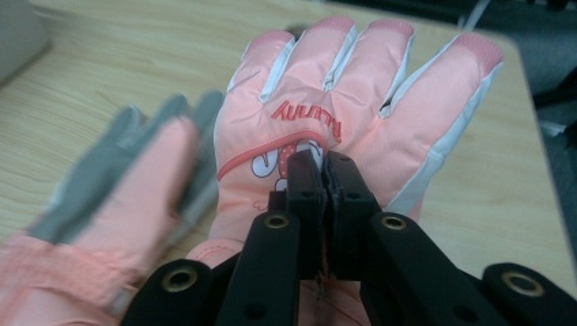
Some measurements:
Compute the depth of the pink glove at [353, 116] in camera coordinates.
approximately 0.125 m
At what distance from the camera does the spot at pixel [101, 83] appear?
approximately 0.291 m
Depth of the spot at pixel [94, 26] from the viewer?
approximately 0.344 m
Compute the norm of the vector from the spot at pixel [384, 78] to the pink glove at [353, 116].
approximately 0.028 m
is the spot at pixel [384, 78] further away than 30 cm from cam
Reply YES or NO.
NO
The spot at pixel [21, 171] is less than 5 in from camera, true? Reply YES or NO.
NO
